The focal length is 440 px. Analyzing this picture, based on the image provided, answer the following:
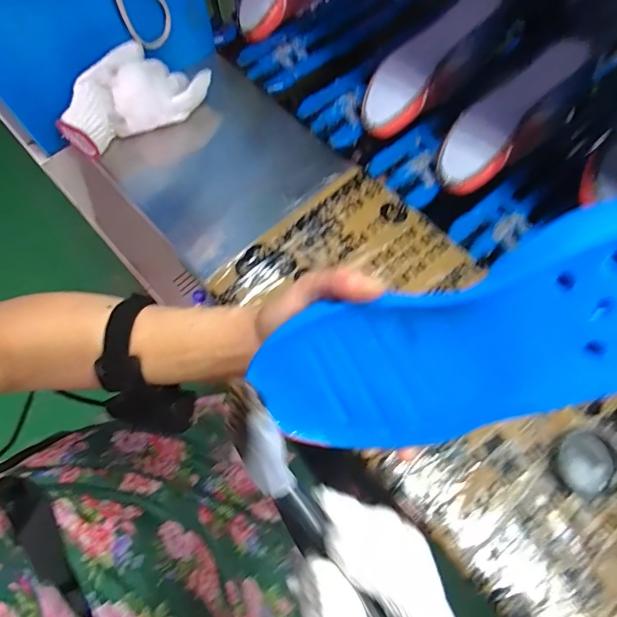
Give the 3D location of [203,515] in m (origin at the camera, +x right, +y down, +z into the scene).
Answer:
(-0.105, 0.207, 0.437)

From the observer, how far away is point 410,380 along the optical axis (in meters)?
0.257

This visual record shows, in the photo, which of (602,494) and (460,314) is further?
(602,494)

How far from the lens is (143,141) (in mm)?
577

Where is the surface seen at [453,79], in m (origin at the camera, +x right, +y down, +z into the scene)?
(0.198, -0.313, 0.596)

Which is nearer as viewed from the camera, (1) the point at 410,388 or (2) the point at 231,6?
(1) the point at 410,388

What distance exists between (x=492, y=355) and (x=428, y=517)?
231 mm

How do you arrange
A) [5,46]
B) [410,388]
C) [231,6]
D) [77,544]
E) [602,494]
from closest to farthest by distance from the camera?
[410,388], [77,544], [602,494], [5,46], [231,6]

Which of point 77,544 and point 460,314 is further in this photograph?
point 77,544

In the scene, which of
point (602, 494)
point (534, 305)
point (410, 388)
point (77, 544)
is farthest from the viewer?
point (602, 494)

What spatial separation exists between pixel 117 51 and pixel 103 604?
56.9 centimetres

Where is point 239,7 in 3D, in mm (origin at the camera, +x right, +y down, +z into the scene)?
(-107, -464, 673)

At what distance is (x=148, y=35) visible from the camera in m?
0.546

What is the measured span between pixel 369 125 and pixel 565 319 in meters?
0.461

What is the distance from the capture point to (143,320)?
0.324 metres

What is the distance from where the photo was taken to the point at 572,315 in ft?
0.696

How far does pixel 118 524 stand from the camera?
0.350 metres

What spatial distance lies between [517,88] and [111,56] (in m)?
0.501

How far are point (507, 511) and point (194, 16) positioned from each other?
0.708m

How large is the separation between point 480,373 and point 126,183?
0.665 metres

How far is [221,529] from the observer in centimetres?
45.2

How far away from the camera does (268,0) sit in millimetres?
651

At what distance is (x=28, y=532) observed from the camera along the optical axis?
31.2cm
